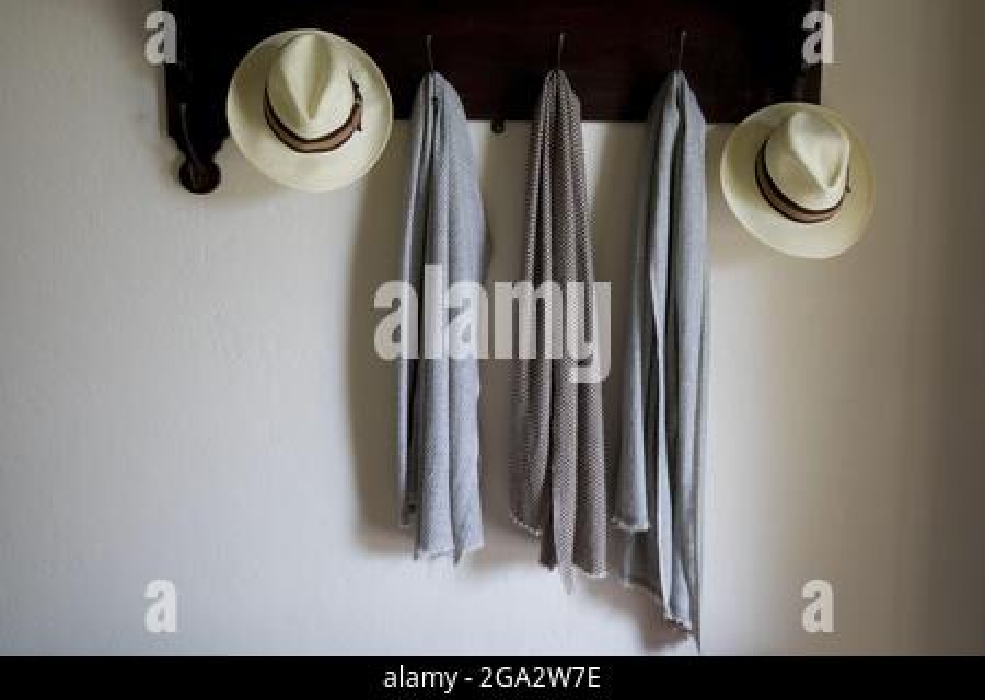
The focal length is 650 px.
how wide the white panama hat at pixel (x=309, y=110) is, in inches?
About 11.7in.

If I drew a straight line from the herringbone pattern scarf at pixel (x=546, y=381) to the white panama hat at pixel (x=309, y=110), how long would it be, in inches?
It comes to 24.8in.

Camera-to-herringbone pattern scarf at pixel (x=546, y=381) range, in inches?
Maybe 47.8in.

